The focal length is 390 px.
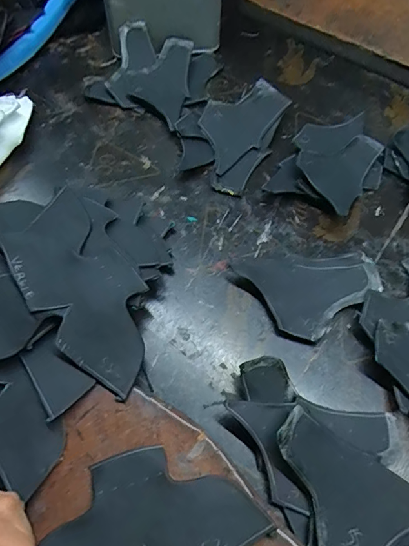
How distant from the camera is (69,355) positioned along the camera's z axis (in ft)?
1.07

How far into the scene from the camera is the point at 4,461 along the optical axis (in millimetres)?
303

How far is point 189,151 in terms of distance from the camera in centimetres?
46.2

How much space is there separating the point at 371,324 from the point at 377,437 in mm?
95

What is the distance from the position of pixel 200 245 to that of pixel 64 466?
0.770ft

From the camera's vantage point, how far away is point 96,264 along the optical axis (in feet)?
1.16

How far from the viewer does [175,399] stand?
344 mm

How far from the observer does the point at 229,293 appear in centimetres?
39.1

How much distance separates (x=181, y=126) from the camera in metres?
0.47

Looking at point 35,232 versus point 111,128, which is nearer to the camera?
point 35,232

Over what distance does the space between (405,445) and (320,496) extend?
8.7 centimetres

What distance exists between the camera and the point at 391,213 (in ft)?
1.45

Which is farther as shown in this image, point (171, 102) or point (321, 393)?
point (171, 102)

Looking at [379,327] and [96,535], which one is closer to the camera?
[96,535]

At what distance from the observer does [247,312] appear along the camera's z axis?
38.2 centimetres

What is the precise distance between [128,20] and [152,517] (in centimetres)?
53.3

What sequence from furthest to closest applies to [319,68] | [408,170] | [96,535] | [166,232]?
[319,68] → [408,170] → [166,232] → [96,535]

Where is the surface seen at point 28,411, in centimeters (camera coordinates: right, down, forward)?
(-14.2, 11.2, 31.7)

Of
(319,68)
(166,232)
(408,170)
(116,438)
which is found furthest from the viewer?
(319,68)

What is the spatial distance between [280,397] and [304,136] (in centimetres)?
31.0

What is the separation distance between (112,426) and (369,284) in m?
0.27

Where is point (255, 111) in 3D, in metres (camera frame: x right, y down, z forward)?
(0.062, -0.198, 0.480)

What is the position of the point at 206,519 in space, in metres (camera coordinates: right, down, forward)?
(0.001, 0.176, 0.280)
